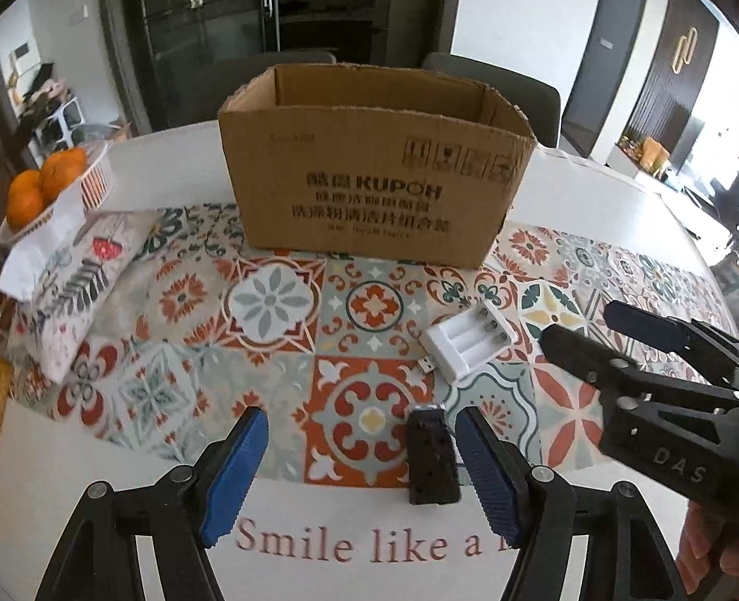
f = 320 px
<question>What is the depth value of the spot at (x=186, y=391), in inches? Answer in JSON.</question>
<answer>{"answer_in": 9}</answer>
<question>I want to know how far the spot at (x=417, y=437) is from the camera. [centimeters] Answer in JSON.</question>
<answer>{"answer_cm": 19}</answer>
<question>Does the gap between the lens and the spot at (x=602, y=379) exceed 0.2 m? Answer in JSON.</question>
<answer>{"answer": false}</answer>
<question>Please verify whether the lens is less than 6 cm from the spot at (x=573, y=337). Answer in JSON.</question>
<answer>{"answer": false}</answer>
